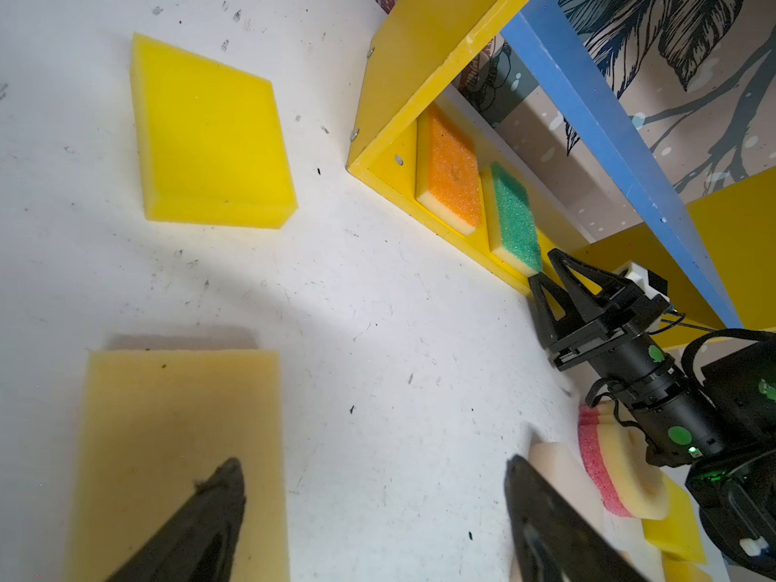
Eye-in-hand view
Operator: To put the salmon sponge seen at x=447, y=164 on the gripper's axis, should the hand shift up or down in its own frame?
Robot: up
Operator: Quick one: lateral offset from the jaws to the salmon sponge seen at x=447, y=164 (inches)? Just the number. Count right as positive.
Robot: 2.9
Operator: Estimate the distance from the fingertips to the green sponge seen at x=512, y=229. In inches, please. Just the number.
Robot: 12.6
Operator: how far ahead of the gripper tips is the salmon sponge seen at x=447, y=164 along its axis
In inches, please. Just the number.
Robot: 10.1
